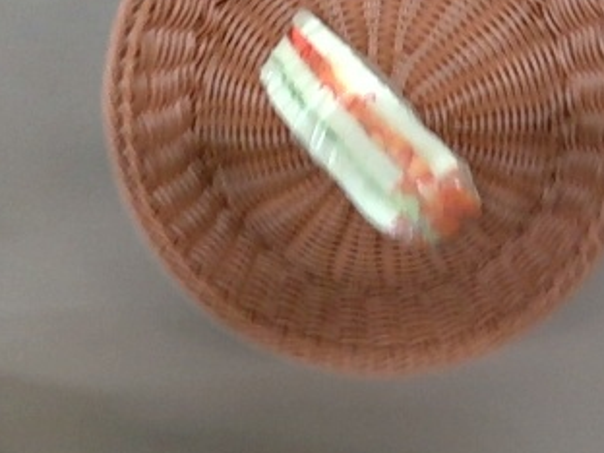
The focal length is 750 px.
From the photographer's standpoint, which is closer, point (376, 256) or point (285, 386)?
point (376, 256)

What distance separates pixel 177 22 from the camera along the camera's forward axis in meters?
0.429

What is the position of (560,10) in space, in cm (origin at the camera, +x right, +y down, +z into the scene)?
(14.4, -12.0, 40.7)

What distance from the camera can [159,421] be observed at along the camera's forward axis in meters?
0.542

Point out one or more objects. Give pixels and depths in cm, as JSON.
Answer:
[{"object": "basket", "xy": [310, 279], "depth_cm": 48.1}]

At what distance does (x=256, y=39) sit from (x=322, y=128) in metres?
0.094

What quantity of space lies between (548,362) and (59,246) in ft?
1.093

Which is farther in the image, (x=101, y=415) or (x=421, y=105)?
(x=101, y=415)

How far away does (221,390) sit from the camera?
529 mm

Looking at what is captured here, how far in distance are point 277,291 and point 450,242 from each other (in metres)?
0.112

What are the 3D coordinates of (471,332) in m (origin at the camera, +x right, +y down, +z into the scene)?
(0.102, 0.064, 0.442)

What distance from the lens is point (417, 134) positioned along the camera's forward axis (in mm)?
356

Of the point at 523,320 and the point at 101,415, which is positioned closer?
the point at 523,320

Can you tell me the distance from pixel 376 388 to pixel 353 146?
0.693 ft

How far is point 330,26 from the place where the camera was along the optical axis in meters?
0.438

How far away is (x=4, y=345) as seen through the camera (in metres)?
0.539

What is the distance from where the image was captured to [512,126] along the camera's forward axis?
1.439 feet

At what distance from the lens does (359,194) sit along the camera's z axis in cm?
36.0
